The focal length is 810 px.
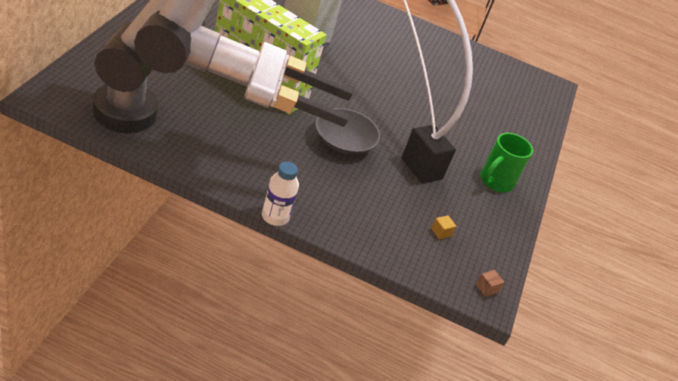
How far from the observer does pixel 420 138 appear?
1482 millimetres

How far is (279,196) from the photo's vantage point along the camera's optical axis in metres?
1.292

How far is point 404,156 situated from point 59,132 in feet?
2.047

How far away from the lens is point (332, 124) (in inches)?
61.23

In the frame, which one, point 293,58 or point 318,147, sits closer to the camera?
point 293,58

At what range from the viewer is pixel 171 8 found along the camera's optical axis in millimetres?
1228

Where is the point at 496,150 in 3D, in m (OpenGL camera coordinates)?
(0.295, 0.074, -1.508)

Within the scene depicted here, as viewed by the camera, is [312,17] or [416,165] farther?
[312,17]

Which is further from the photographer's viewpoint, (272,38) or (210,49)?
(272,38)

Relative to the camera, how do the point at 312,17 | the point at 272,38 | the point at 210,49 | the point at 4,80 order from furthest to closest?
the point at 312,17 > the point at 272,38 > the point at 4,80 > the point at 210,49

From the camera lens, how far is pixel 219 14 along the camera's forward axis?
1546mm

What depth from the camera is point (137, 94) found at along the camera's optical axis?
4.549ft

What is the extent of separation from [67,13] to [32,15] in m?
0.110

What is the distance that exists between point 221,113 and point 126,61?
0.802ft

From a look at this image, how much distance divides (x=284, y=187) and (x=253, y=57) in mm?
212

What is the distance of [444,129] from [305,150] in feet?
0.848

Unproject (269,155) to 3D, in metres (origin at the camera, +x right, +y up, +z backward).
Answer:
(-0.127, 0.064, -1.461)

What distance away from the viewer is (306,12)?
5.709 feet

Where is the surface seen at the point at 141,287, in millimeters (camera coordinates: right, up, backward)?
(-547, -269, -2228)

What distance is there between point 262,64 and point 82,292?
1136 millimetres

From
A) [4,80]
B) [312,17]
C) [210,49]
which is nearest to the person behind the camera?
[210,49]

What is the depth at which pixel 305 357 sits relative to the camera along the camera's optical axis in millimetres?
2192

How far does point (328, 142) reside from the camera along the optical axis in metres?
1.479
